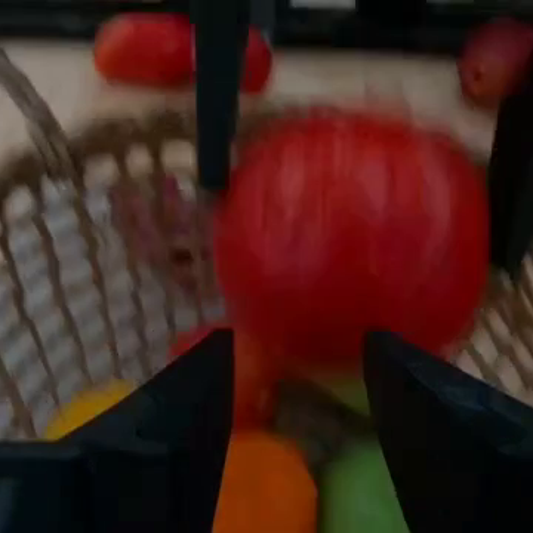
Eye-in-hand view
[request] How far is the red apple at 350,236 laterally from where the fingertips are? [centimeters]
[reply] Right 1.1 centimetres.
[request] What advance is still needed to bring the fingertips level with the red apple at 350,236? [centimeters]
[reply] 1.8 centimetres.
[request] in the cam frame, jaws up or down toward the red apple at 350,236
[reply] Up.
